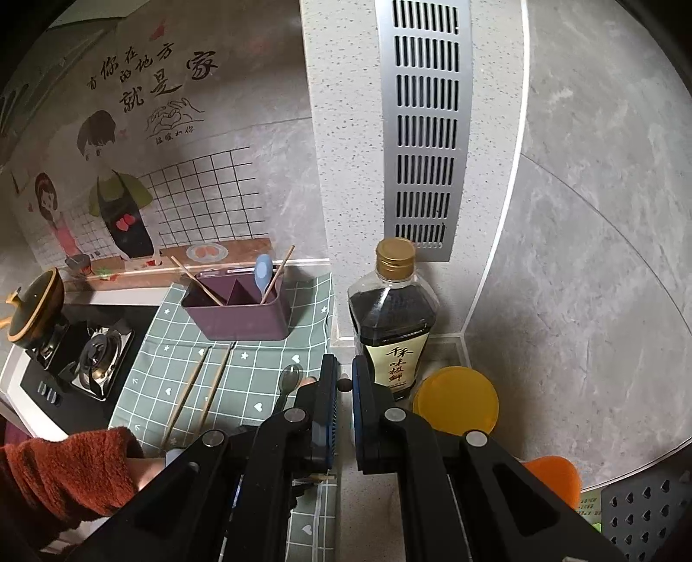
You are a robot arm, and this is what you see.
Along the optical axis, what's the offset from pixel (347, 230) to pixel (233, 244)? Give it in centimeters. Reply in plain English.
Behind pixel (347, 230), at a greater camera distance, sits pixel (233, 244), by 25.4 cm.
If I'm looking through this camera, how far away is pixel (156, 145)? Give it in centimeters. Reply in plain English.
Pixel (156, 145) sits 35.5 cm from the camera.
what depth is pixel (511, 437) at
Give it in centimeters. Reply in plain English.
As far as I can tell, pixel (511, 437) is 21.4 cm from the camera.
closer one? pixel (526, 127) / pixel (337, 486)
Reply in plain English.
Between pixel (526, 127) and pixel (337, 486), the one more in the foreground is pixel (526, 127).
